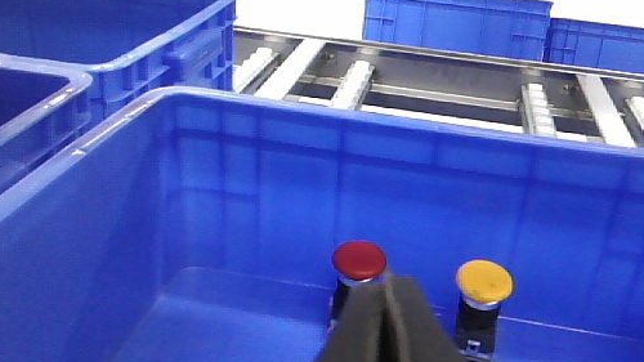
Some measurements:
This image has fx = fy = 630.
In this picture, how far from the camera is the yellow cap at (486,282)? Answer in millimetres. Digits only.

420

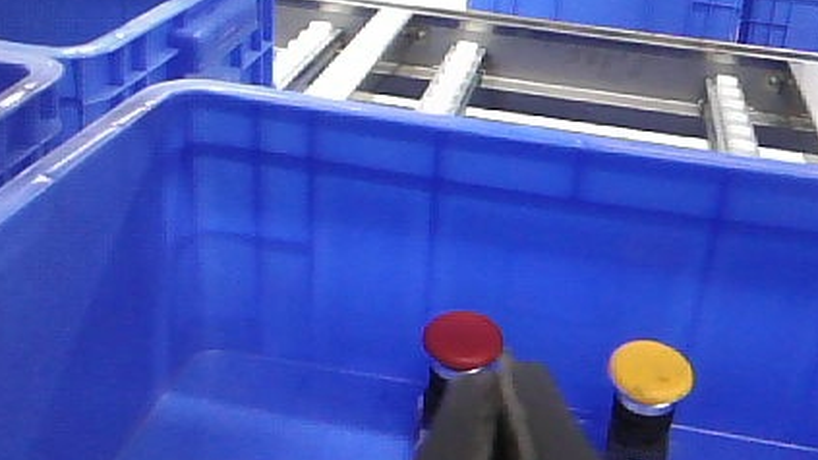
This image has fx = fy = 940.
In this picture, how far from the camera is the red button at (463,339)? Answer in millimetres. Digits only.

434

